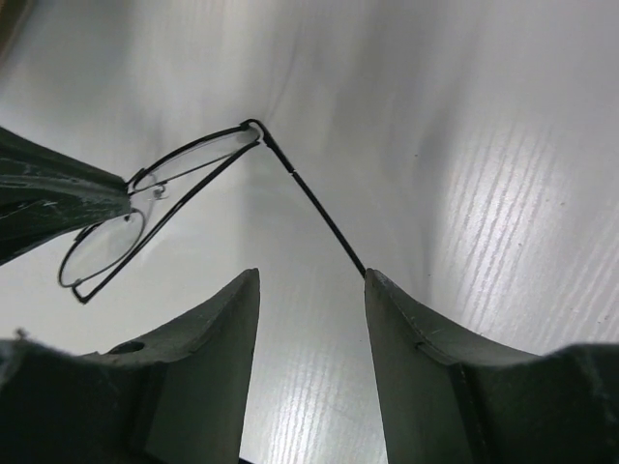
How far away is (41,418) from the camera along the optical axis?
37 mm

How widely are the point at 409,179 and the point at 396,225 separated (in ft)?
0.080

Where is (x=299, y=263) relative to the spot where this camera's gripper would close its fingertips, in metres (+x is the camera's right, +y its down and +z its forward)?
(-0.005, 0.004, 0.065)

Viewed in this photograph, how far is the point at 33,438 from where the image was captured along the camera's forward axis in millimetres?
36

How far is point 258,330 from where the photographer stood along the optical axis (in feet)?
0.767

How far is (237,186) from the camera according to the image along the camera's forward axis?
0.213 metres

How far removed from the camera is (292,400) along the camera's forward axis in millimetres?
240

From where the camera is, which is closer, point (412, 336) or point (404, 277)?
point (412, 336)

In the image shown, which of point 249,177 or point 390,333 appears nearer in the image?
point 390,333

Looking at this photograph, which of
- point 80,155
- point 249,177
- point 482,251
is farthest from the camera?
point 80,155

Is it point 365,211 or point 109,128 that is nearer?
point 365,211

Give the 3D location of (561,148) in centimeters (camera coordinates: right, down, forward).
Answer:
(10.8, -3.4, 16.3)

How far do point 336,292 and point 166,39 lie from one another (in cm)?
16.3

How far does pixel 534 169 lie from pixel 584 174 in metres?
0.020

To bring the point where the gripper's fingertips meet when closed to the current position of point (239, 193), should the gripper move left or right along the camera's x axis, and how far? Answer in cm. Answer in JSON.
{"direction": "left", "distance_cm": 3.9}

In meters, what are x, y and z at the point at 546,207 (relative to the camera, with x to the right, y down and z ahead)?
(0.107, -0.009, 0.171)

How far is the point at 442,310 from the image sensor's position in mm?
197

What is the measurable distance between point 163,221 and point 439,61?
0.577 feet

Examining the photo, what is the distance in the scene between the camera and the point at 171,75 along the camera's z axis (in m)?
0.207

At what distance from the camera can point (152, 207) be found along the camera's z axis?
23.4cm

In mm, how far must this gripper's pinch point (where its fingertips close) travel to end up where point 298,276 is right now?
69

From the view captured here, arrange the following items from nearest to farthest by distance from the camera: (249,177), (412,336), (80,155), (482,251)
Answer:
(412,336)
(482,251)
(249,177)
(80,155)

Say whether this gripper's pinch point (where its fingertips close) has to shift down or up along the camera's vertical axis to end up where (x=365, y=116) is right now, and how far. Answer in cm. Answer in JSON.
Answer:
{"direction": "up", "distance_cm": 7.0}

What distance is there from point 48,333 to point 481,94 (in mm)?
337

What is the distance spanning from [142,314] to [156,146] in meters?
0.116

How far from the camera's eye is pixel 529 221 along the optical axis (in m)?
0.174

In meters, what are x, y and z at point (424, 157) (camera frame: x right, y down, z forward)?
(0.054, -0.033, 0.181)
